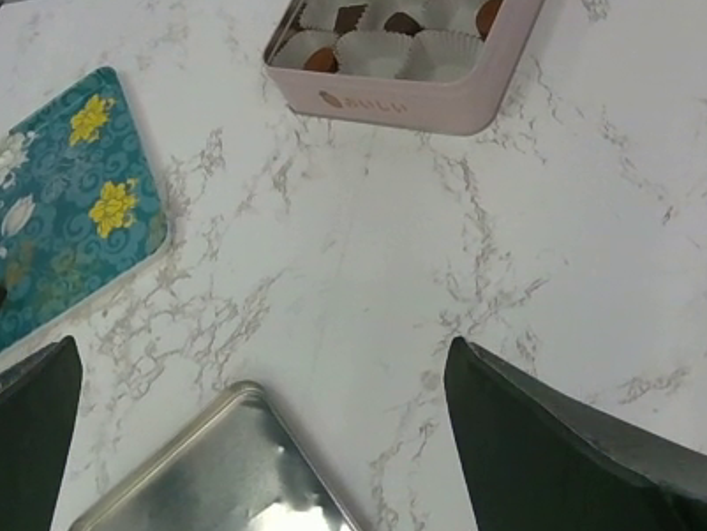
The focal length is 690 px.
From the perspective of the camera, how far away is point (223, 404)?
478mm

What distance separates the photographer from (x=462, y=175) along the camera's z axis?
501 millimetres

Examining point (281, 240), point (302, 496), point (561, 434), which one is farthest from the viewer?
point (281, 240)

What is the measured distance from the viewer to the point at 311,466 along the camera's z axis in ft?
1.422

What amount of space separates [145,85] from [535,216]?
0.415m

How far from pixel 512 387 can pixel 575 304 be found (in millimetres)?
335

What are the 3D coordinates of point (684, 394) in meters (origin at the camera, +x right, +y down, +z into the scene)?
(0.177, 0.069, 0.392)

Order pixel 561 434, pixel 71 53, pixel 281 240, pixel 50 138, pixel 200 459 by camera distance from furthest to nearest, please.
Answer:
pixel 71 53 > pixel 50 138 > pixel 281 240 > pixel 200 459 > pixel 561 434

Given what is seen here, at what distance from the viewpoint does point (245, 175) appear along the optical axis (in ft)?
1.879

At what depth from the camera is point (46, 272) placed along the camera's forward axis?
59.7cm

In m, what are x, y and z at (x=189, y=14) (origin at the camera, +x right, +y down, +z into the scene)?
(-0.171, -0.262, 0.702)

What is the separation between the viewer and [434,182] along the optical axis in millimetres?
506

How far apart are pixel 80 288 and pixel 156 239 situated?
0.082 m

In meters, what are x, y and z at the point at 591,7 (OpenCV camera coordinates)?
(0.174, -0.190, 0.530)

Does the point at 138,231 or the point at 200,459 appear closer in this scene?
the point at 200,459

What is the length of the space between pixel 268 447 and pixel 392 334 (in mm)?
111

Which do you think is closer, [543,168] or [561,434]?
[561,434]

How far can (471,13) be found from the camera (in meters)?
0.544

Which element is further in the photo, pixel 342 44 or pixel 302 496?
pixel 342 44

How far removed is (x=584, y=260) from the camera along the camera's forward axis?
1.456 feet

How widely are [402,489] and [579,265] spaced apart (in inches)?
6.87

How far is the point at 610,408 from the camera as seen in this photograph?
40.0cm

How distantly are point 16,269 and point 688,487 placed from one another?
0.641 metres
